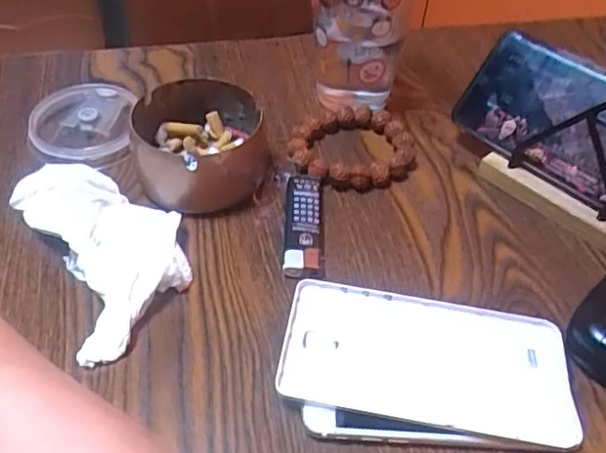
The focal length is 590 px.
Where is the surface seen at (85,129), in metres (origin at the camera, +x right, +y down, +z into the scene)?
(-0.158, -0.071, 0.427)

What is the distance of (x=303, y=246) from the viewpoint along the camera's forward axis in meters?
0.354

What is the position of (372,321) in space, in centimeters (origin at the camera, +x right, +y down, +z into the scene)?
(3.8, 5.2, 31.9)

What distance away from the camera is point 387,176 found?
1.334 ft

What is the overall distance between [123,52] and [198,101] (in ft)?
0.474

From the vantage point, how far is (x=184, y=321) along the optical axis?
12.78 inches

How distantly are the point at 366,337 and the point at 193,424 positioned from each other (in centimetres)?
9.9

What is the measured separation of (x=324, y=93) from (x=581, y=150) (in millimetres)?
200

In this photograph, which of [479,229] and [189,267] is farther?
[479,229]

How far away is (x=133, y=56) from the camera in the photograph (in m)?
0.509

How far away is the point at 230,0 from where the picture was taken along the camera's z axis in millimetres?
1244

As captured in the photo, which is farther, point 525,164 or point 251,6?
point 251,6

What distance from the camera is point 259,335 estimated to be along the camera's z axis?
12.67 inches

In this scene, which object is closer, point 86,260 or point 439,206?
point 86,260

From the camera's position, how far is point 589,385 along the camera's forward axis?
31.2 centimetres

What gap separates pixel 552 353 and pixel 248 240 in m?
0.185

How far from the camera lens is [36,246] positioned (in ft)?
1.170

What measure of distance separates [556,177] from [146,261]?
26.9cm

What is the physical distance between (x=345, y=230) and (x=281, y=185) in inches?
2.24

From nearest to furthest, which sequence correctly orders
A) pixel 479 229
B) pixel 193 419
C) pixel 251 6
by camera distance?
pixel 193 419 → pixel 479 229 → pixel 251 6

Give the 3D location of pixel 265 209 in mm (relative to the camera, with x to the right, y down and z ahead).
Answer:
(-24, -11, 382)

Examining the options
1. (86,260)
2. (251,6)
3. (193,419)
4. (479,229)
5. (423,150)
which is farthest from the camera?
(251,6)

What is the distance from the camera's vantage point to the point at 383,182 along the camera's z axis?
405 mm
